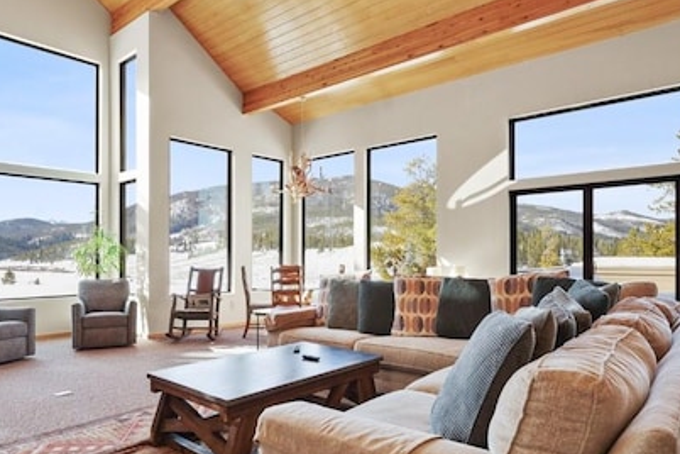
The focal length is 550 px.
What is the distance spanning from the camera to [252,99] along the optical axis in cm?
836

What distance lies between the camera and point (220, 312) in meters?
8.09

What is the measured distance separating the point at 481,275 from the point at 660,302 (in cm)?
395

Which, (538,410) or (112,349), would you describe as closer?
(538,410)

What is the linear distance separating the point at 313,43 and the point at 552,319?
573 centimetres

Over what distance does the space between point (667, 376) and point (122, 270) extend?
6.96 metres

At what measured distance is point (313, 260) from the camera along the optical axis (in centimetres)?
923

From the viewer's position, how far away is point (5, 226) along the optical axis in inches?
263

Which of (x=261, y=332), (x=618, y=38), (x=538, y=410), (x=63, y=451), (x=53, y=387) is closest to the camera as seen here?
(x=538, y=410)

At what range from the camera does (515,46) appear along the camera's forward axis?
6.54 m

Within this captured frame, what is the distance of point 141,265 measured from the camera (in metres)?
7.17

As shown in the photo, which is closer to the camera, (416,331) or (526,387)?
(526,387)

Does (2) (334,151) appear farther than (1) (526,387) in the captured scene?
Yes

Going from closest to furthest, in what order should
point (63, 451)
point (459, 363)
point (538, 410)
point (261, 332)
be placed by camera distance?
point (538, 410), point (459, 363), point (63, 451), point (261, 332)

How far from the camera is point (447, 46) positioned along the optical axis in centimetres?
601

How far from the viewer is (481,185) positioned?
7.14 m

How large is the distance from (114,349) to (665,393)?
5869 millimetres

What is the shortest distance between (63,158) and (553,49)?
6.43 metres

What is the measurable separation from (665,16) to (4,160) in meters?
7.71

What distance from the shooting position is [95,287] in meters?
6.48

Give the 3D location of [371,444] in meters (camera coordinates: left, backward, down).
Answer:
(-0.09, -1.67, 0.64)

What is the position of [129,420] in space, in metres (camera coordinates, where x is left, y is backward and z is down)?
(1.39, -3.66, 1.27)

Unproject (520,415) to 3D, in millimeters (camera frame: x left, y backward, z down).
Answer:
(-451, -1435, 471)
